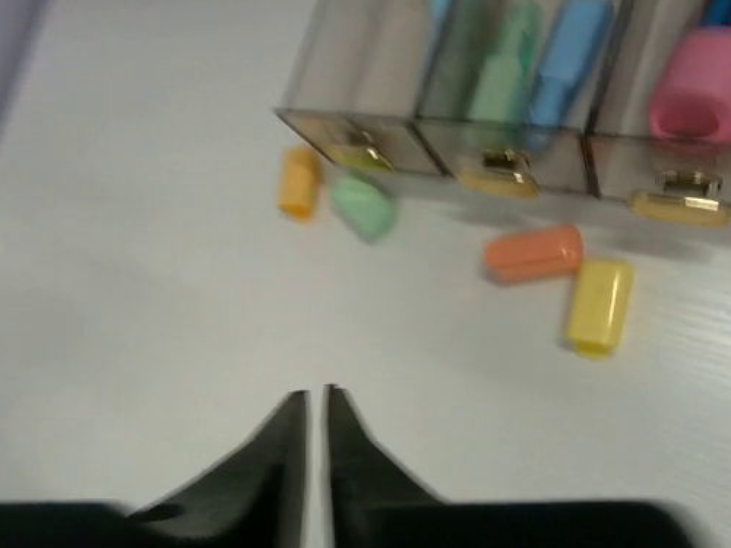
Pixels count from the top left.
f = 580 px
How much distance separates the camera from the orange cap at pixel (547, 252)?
It's roughly 28.1 cm from the lens.

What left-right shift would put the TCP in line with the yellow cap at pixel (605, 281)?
For the yellow cap at pixel (605, 281): 12.9 cm to the right.

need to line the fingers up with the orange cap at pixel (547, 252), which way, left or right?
Right, no doubt.

